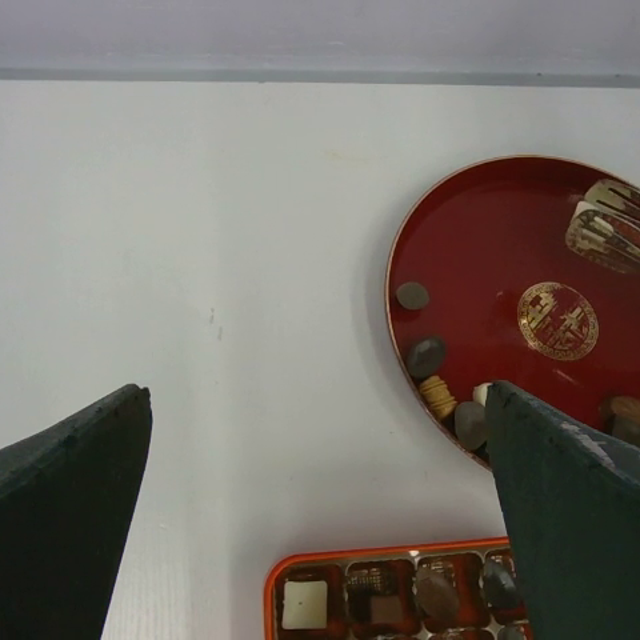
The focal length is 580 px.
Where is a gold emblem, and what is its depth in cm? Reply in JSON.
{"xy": [556, 312], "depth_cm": 47.7}
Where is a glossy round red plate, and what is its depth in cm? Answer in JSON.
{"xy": [482, 250], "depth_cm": 49.1}
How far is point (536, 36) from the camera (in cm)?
56.8
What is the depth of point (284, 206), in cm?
49.1
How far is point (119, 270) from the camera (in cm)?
45.1
